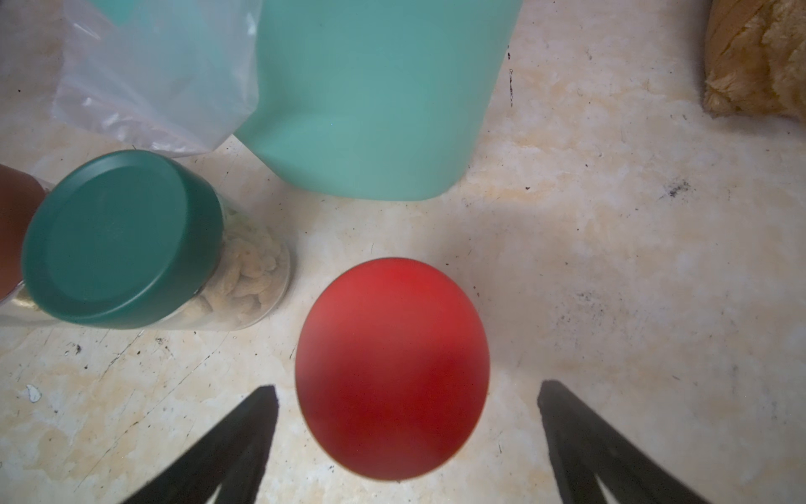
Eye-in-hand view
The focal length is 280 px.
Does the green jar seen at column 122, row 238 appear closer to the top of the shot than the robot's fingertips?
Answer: Yes
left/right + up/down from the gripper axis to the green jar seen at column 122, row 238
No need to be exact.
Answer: Left by 13 cm; up by 3 cm
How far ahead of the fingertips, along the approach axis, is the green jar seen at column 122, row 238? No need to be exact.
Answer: Approx. 6 cm
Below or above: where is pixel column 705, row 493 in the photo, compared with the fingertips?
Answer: Below
